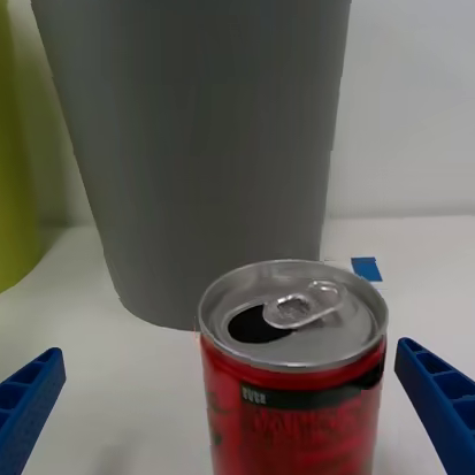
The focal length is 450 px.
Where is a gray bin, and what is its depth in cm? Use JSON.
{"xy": [202, 86], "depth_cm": 21.8}
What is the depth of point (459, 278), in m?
0.334
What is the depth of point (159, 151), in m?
0.235
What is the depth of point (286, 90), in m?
0.232
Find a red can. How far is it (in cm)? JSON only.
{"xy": [293, 420], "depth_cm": 11.0}
